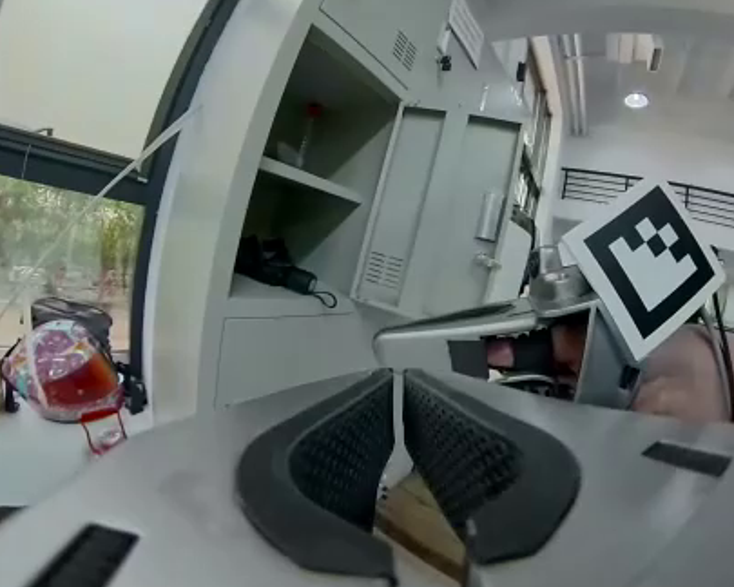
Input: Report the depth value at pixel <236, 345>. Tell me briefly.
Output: Seen from the camera, pixel <236, 345> lies at a depth of 0.393 metres.
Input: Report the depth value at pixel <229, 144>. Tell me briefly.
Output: Seen from the camera, pixel <229, 144> lies at a depth of 0.330 metres.
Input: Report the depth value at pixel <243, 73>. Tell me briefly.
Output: Seen from the camera, pixel <243, 73> lies at a depth of 0.343 metres.
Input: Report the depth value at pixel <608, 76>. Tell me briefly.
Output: Seen from the camera, pixel <608, 76> lies at a depth of 3.036 metres.
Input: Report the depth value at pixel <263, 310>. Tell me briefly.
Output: Seen from the camera, pixel <263, 310> lies at a depth of 0.409 metres.
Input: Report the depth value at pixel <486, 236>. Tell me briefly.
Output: Seen from the camera, pixel <486, 236> lies at a depth of 0.453 metres.
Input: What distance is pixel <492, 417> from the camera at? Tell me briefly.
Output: The camera is separated from pixel <492, 417> by 0.073 metres.
